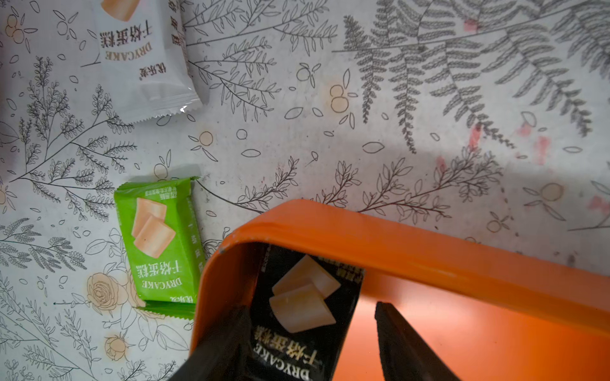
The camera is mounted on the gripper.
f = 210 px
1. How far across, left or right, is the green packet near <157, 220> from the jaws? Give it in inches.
left by 3.3 in
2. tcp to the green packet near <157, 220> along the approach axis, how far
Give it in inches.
1.5 in
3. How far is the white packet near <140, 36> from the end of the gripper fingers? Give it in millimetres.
154 mm
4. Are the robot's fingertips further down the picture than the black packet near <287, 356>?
no
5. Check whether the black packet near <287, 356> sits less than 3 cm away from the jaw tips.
yes
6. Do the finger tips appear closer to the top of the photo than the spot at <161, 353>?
yes
